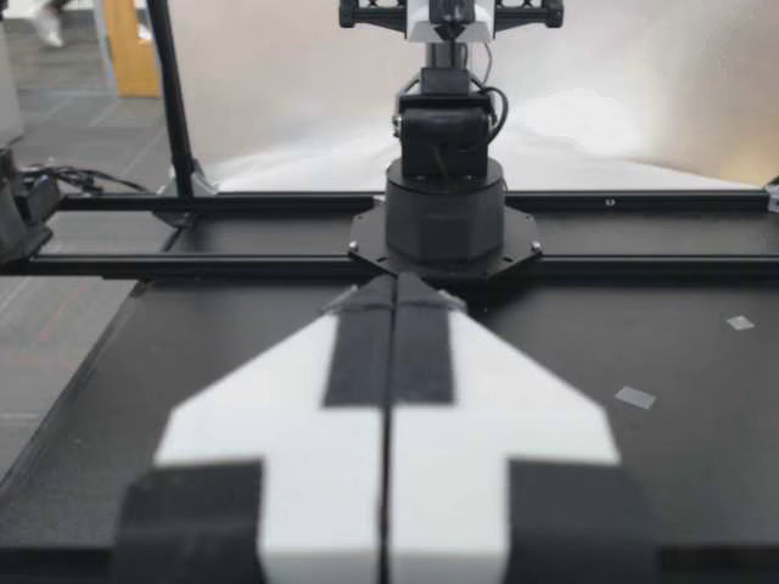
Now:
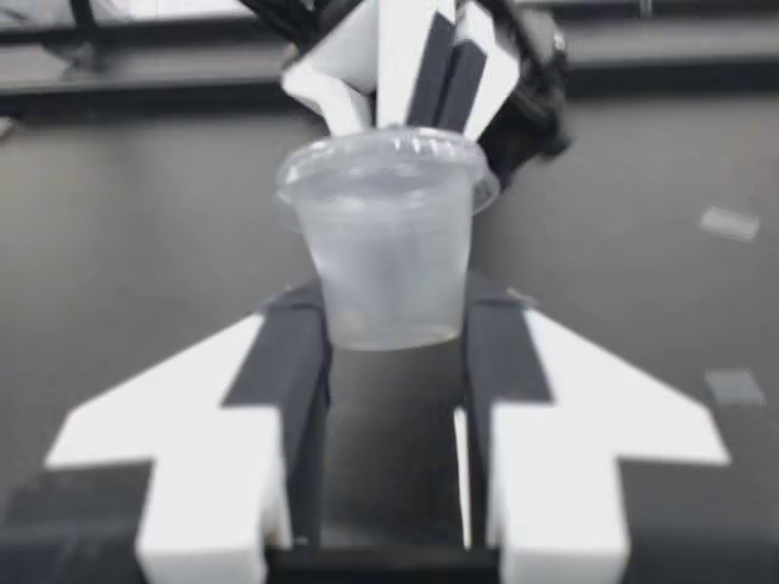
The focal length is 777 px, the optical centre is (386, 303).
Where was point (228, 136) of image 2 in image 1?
[298, 306]
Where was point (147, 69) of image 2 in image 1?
[235, 239]
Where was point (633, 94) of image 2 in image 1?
[589, 283]
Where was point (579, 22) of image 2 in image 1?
[558, 213]
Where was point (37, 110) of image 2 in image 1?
[158, 274]
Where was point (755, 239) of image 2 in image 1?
[649, 410]
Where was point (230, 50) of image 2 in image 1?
[295, 223]
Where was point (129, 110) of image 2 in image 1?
[225, 277]
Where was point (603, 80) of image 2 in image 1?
[567, 273]
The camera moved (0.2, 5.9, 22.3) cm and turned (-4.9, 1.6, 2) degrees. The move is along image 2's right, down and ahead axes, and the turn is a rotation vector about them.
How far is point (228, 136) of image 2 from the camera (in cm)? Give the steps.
Match in image 1: (298, 306)
Lens distortion: small
With the camera's turn undone = (298, 306) rotated by (4.9, -1.6, -2) degrees = (275, 243)
Disparity in y = 243 − 136 = 107 px
Pixels from centre = 243 − 303 = -60 px
Depth = (focal length × move down − pixels from centre × move ahead) ÷ disparity = (777 × 5.9 − (-60) × 22.3) ÷ 107 = (4584.3 − (-1338)) ÷ 107 = 5922.3 ÷ 107 = 55.3 cm
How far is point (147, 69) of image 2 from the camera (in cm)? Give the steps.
Match in image 1: (235, 239)
Lens distortion: small
With the camera's turn undone = (235, 239) rotated by (4.9, -1.6, -2) degrees = (207, 177)
Disparity in y = 177 − 69 = 108 px
Pixels from centre = 177 − 303 = -126 px
Depth = (focal length × move down − pixels from centre × move ahead) ÷ disparity = (777 × 5.9 − (-126) × 22.3) ÷ 108 = (4584.3 − (-2809.8)) ÷ 108 = 7394.1 ÷ 108 = 68.5 cm
